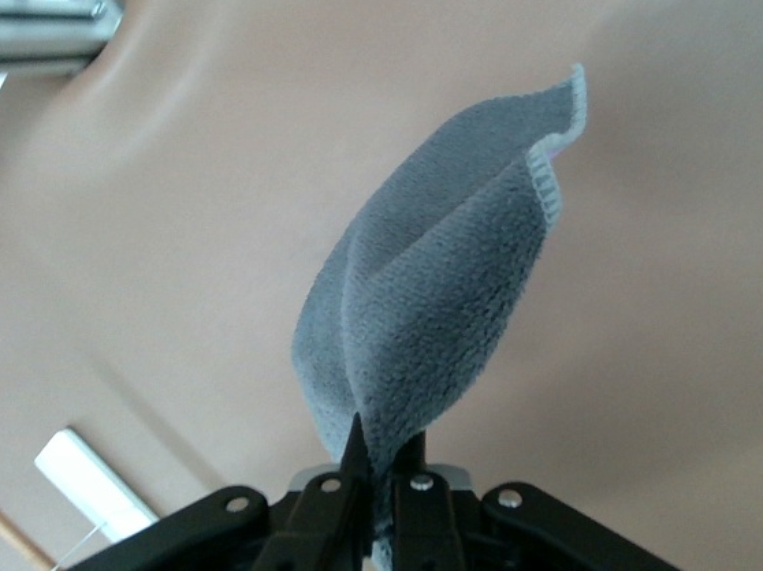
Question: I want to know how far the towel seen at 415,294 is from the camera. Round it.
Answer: I'd say 0.14 meters.

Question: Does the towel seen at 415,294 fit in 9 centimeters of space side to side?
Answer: yes

